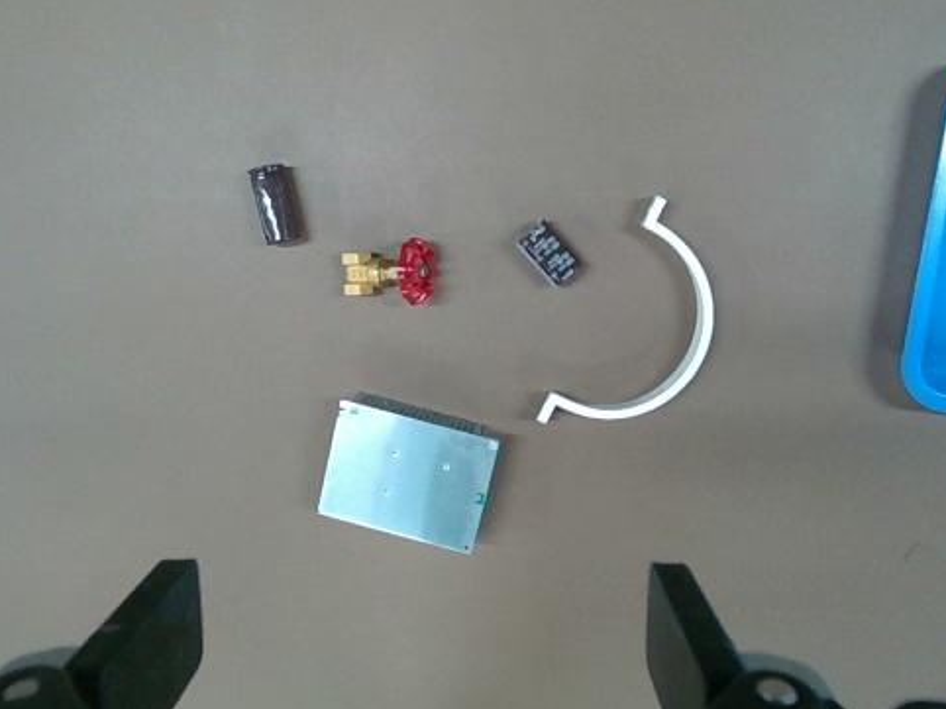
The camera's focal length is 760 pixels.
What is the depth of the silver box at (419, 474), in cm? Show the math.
True size ≈ 13.0 cm
Edge pixels: (331, 450), (488, 493)
Size in pixels = √((488 − 331)² + (493 − 450)²) = 163 px
Depth = focal length × true size ÷ size in pixels = 760 × 13.0 ÷ 163 = 60.6 cm
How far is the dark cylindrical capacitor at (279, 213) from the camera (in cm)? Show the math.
True size ≈ 6.1 cm
Edge pixels: (268, 166), (286, 243)
Size in pixels = √((286 − 268)² + (243 − 166)²) = 79 px
Depth = focal length × true size ÷ size in pixels = 760 × 6.1 ÷ 79 = 58.7 cm
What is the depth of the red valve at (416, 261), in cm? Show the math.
True size ≈ 5.0 cm
Edge pixels: (414, 238), (420, 302)
Size in pixels = √((420 − 414)² + (302 − 238)²) = 64 px
Depth = focal length × true size ÷ size in pixels = 760 × 5.0 ÷ 64 = 59.4 cm
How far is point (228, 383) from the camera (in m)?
0.648
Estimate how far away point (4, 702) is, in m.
0.103
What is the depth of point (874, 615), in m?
0.620
